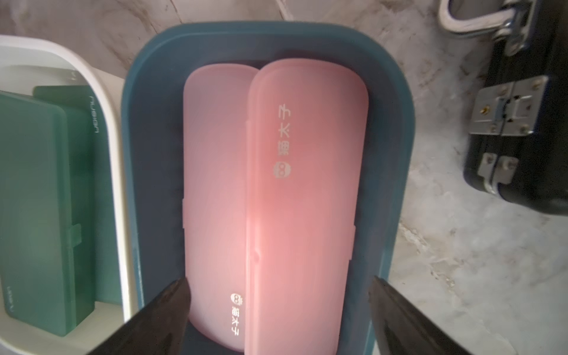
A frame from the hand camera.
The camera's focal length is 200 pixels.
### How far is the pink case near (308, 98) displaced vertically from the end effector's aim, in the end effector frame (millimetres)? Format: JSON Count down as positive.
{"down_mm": -75}

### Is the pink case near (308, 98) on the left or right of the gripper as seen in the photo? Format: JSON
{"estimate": "right"}

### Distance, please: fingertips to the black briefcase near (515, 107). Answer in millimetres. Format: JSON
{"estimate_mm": 160}

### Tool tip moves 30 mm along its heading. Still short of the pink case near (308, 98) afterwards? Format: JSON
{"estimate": true}

